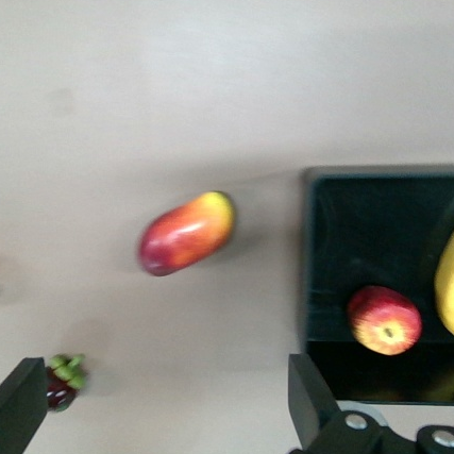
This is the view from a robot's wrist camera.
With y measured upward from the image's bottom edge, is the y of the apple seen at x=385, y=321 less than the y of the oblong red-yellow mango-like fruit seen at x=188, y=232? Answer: yes
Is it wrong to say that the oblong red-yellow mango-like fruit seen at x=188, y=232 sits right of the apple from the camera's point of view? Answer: yes
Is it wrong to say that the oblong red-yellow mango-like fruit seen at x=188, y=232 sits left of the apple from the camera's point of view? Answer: no
